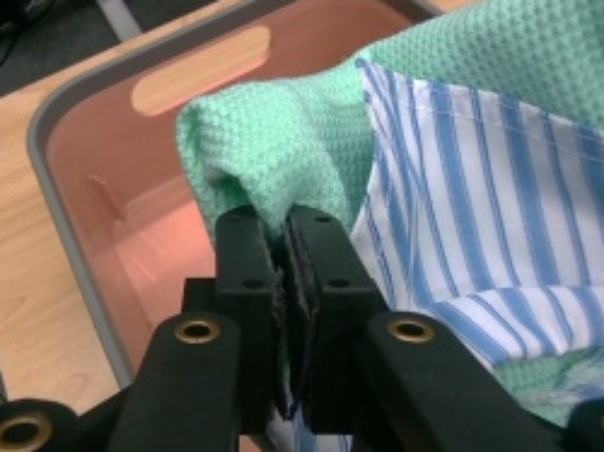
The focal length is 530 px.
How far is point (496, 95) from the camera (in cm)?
11.7
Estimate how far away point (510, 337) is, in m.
0.11
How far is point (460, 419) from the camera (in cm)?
5.4
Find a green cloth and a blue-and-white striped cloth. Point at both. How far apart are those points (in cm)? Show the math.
Green cloth: pixel (590, 42), depth: about 10.4 cm
Blue-and-white striped cloth: pixel (552, 230), depth: about 12.1 cm
Difference across the image: about 3.7 cm
Depth difference = 12.1 - 10.4 = 1.7 cm
Distance = sqrt(difference across the image^2 + depth difference^2) = sqrt(3.7^2 + 1.7^2) = 4.1 cm
